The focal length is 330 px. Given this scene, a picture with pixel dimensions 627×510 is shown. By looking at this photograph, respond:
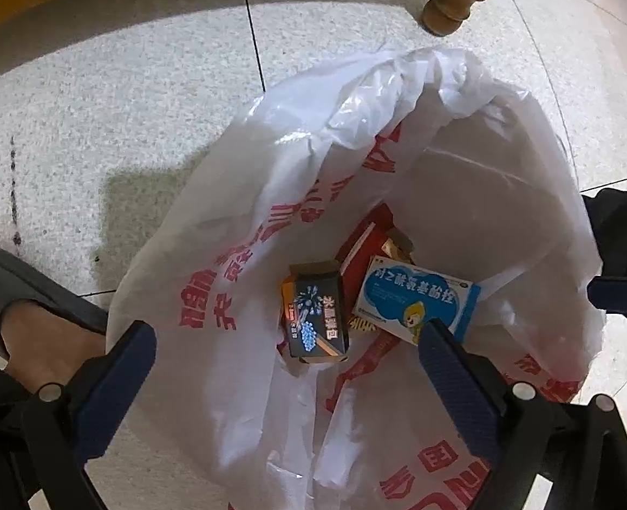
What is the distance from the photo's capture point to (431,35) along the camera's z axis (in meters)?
0.368

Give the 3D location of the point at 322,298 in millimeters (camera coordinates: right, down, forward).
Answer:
(8, 38, 285)

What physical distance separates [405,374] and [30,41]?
63.7cm

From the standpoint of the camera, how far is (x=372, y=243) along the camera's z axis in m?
0.324

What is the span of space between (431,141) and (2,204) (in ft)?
1.560

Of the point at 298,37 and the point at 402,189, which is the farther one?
the point at 298,37

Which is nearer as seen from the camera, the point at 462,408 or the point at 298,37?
the point at 462,408

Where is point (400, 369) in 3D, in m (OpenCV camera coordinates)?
(0.082, 0.107, 0.291)

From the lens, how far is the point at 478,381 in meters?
0.077

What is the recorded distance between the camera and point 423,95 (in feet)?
0.444

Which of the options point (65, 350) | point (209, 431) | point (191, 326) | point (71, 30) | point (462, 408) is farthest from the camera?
point (71, 30)

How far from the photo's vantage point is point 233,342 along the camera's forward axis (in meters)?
0.199

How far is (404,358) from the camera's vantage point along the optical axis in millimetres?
298

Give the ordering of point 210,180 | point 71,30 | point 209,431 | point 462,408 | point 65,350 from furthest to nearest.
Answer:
point 71,30
point 65,350
point 209,431
point 210,180
point 462,408

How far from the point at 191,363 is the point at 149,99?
0.306 metres

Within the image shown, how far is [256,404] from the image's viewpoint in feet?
0.551

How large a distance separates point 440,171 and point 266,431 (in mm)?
188

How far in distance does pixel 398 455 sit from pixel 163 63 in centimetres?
45.1

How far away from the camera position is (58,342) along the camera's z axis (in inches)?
8.98

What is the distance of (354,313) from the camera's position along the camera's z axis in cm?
31.5

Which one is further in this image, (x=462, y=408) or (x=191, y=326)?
(x=191, y=326)

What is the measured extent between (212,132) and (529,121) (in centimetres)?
30.1

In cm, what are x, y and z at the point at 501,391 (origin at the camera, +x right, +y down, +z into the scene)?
(4.9, 3.6, 7.2)
